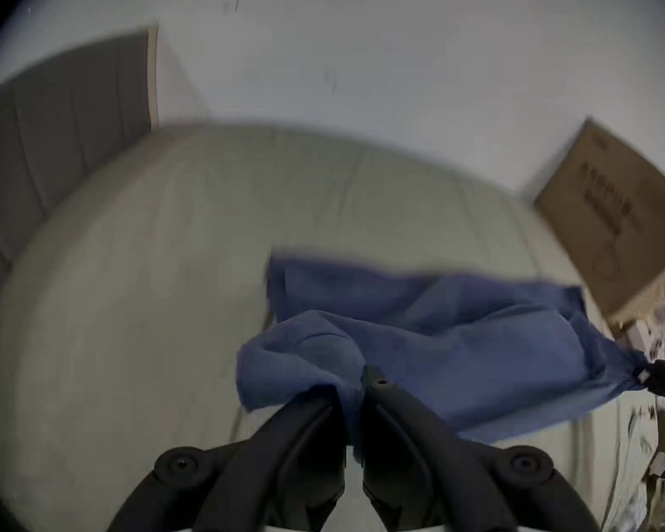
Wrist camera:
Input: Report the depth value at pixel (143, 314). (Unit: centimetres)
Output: Estimated at 20 cm.
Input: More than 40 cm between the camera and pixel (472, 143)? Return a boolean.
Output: True
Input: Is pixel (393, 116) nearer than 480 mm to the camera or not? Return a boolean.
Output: False
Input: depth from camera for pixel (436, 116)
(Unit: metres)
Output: Close to 0.61 m.
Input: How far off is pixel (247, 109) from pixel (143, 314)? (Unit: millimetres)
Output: Approximately 684 mm.
